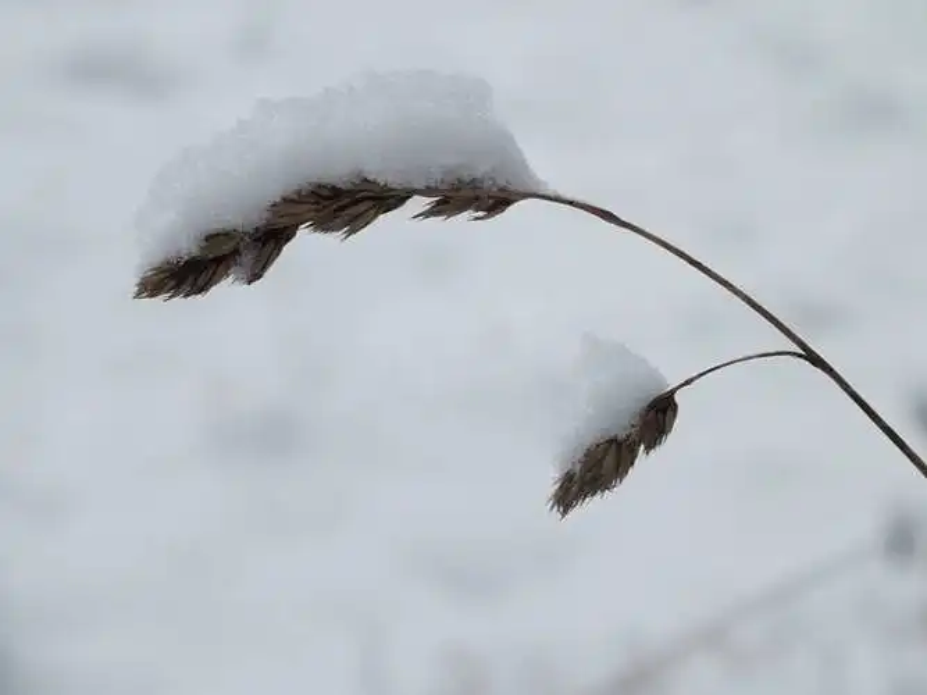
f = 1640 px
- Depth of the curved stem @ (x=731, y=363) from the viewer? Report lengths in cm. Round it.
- roughly 19 cm
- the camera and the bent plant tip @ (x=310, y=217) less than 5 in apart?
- no
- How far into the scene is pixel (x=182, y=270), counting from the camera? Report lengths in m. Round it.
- roughly 0.18 m
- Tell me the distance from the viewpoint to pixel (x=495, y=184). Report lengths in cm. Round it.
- roughly 18 cm
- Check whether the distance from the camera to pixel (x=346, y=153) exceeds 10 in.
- no
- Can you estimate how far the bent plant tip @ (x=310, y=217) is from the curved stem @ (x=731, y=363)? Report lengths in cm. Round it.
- roughly 5 cm
